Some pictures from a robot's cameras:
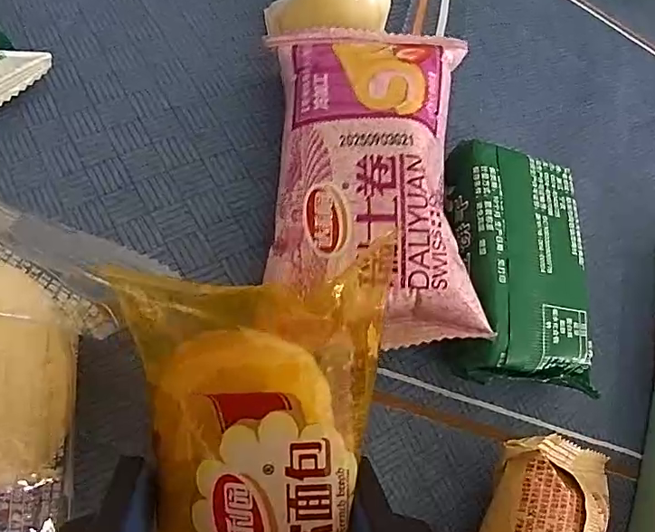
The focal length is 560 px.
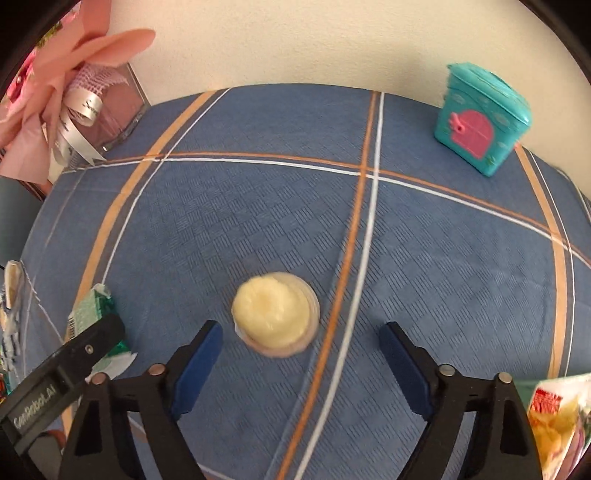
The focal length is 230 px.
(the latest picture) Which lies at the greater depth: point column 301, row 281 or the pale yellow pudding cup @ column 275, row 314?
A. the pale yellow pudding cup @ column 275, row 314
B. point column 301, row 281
B

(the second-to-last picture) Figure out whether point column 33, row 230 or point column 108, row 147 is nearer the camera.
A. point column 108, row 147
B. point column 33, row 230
B

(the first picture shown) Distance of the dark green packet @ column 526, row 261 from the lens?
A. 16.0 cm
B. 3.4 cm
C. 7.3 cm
A

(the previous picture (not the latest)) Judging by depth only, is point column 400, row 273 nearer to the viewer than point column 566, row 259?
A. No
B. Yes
B

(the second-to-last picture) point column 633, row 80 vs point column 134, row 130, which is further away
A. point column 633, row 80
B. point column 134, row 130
A

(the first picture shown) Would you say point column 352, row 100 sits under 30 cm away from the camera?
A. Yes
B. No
A

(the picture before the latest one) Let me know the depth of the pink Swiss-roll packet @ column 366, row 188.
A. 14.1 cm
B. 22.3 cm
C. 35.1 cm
A

